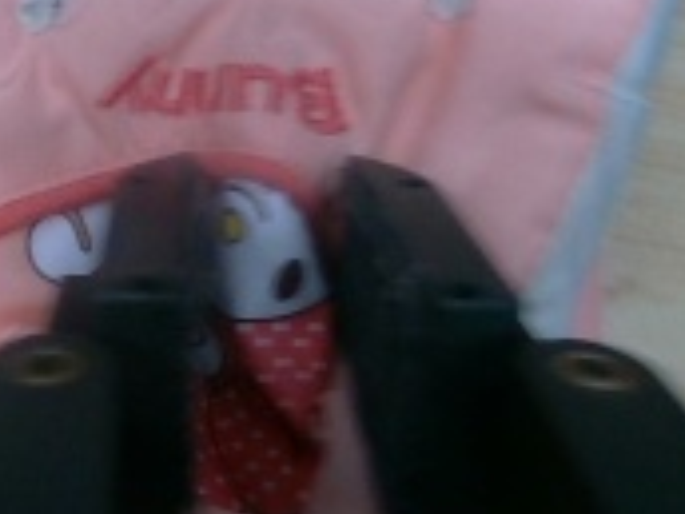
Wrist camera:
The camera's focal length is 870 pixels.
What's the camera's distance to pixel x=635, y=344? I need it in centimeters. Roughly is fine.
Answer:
14 cm
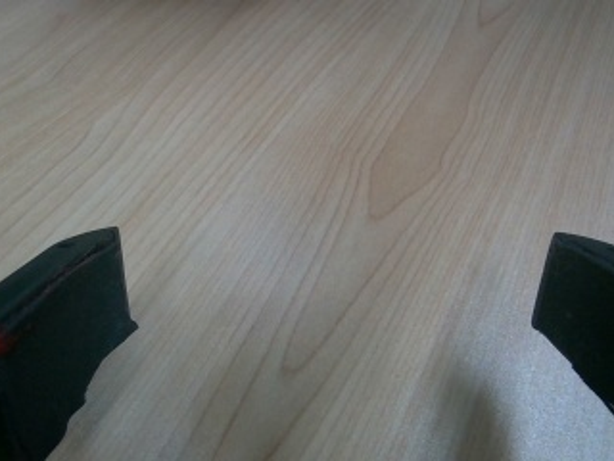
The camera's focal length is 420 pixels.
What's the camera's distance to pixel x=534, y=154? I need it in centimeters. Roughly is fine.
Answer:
16 cm
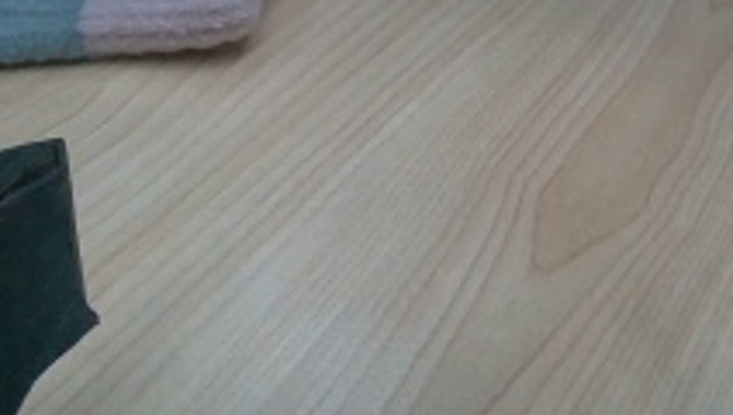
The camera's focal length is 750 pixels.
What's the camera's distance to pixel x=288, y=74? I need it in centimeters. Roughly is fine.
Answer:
22 cm
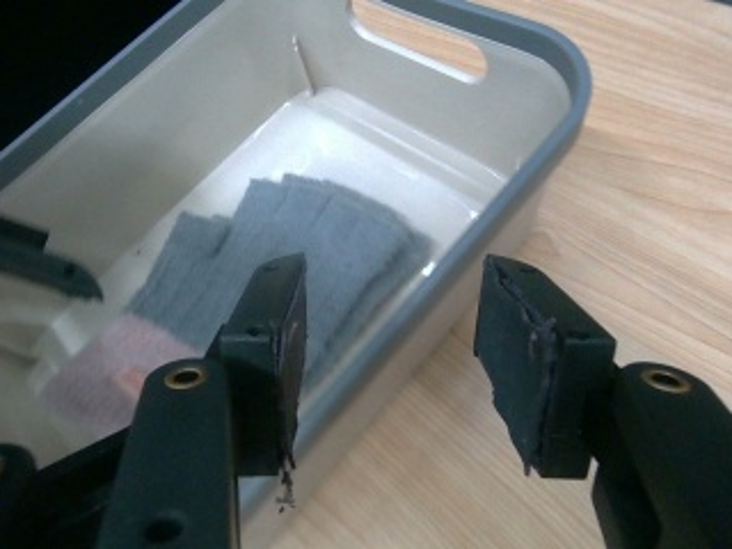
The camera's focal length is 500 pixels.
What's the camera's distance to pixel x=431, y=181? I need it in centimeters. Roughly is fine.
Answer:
27 cm
